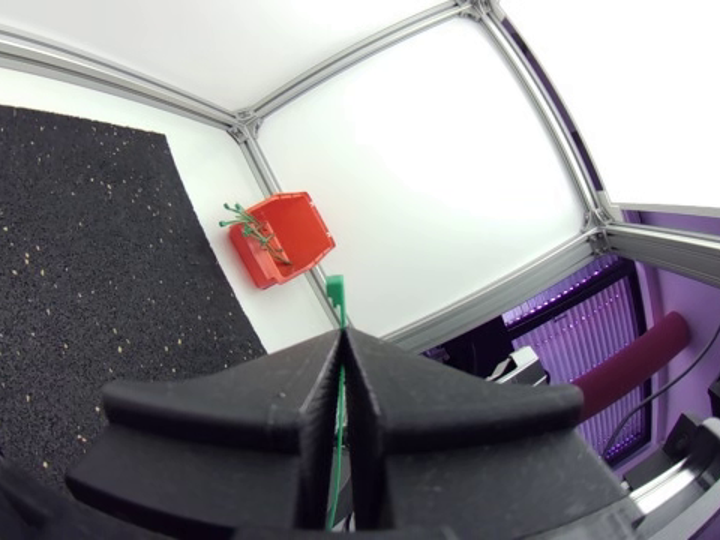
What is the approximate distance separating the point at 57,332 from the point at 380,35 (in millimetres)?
905

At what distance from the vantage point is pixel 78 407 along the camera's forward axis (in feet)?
0.654

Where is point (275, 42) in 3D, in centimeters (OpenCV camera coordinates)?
(-17.6, -48.0, 58.9)

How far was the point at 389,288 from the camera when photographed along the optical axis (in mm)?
889

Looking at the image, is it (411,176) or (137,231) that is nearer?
(137,231)

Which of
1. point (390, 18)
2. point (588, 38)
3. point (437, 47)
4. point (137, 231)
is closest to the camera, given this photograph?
point (137, 231)

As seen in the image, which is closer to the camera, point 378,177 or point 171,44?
point 171,44

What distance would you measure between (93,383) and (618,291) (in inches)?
126.77

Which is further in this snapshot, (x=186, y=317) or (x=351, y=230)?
(x=351, y=230)

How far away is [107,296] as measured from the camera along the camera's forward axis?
0.283 meters

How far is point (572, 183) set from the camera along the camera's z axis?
0.764 meters

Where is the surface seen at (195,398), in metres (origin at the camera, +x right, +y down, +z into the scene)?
(-0.023, 0.018, 0.041)

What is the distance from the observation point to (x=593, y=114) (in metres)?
0.568

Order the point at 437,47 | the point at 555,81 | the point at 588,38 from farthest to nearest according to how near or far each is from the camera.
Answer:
the point at 437,47 > the point at 555,81 > the point at 588,38

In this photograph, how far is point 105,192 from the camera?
32.5 centimetres

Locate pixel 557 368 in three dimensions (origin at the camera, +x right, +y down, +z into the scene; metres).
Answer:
(1.706, 0.873, 2.510)

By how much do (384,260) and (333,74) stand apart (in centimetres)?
51.2

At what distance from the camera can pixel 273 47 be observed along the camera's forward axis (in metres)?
0.605

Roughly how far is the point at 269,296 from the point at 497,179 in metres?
0.615

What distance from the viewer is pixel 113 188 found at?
341 mm

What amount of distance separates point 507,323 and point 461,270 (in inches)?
76.90

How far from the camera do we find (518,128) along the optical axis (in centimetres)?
75.9

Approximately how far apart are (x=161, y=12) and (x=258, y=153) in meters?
0.507
